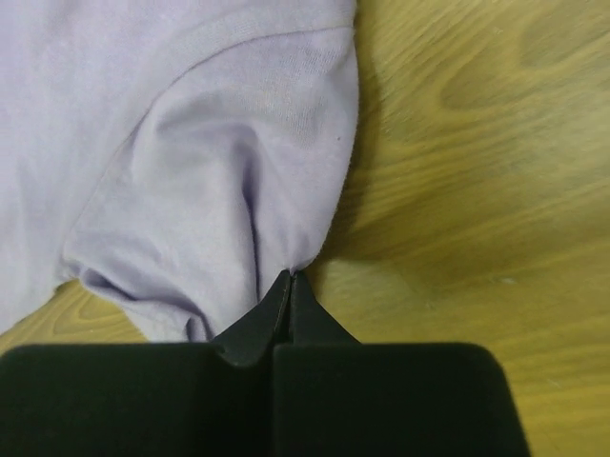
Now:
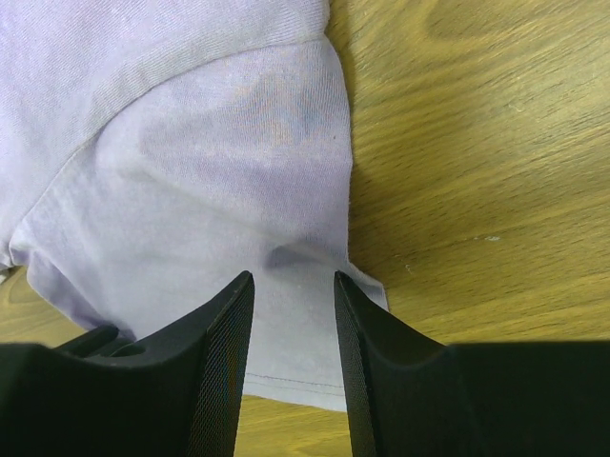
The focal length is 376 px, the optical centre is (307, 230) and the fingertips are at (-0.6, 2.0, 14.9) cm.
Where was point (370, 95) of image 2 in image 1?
[391, 155]
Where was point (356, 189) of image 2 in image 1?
[380, 235]
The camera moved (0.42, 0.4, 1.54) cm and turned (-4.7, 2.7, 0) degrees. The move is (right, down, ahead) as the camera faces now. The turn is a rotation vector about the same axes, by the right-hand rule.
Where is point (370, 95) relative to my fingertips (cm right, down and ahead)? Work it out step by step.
Same point in image 1: (391, 155)
Lens distortion: small
With the camera's turn undone = (391, 155) rotated by (4.7, -2.7, 0) degrees = (374, 123)
Disparity in y = 123 - 95 = 28 px
Pixels from centre = 123 - 230 = -107 px
Depth = (focal length * move down - pixels from centre * move ahead) / disparity = (376 * 0.4 - (-107) * 1.54) / 28 = (150.4 - (-164.78)) / 28 = 315.18 / 28 = 11.3 cm
Right of the camera = (x - centre x) * depth / focal length = (370 - 307) * 11.3 / 376 = 1.9 cm
Down from the camera = (y - centre y) * depth / focal length = (95 - 230) * 11.3 / 376 = -4.1 cm
Offset = (right, down, depth) - fingertips = (1.9, -4.1, 11.3) - (-0.6, 2.0, 14.9) = (2.5, -6.1, -3.6) cm
If I closed now, would that point be between the fingertips? no
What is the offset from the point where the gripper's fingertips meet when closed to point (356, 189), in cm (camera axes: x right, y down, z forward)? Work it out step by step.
Same point in image 1: (380, 235)
Lens distortion: small
With the camera's turn undone = (380, 235) rotated by (4.7, -2.7, 0) degrees = (362, 204)
Disparity in y = 204 - 189 = 15 px
Pixels from centre = 204 - 230 = -26 px
Depth = (focal length * move down - pixels from centre * move ahead) / disparity = (376 * 0.4 - (-26) * 1.54) / 15 = (150.4 - (-40.04)) / 15 = 190.44 / 15 = 12.7 cm
Right of the camera = (x - centre x) * depth / focal length = (356 - 307) * 12.7 / 376 = 1.7 cm
Down from the camera = (y - centre y) * depth / focal length = (189 - 230) * 12.7 / 376 = -1.4 cm
Offset = (right, down, depth) - fingertips = (1.7, -1.4, 12.7) - (-0.6, 2.0, 14.9) = (2.3, -3.4, -2.2) cm
If I closed now, would that point be between the fingertips? no
